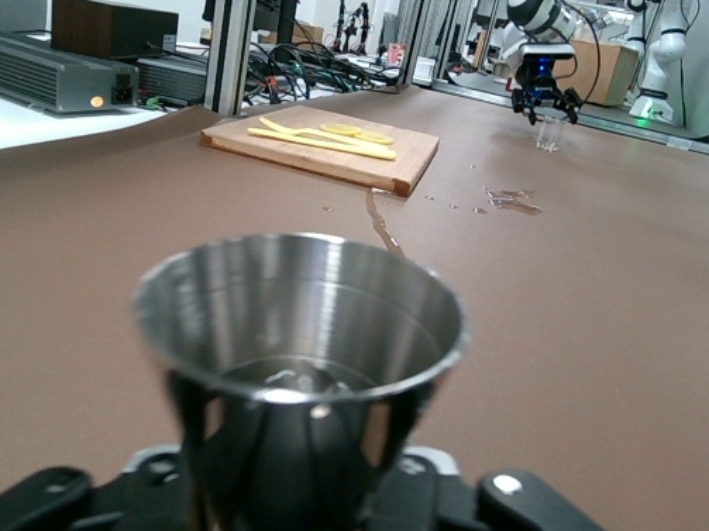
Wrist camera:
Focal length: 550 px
Q: How far the fingers are from the steel cup at x=298, y=357? Report lengths in centimetres.
A: 5.2
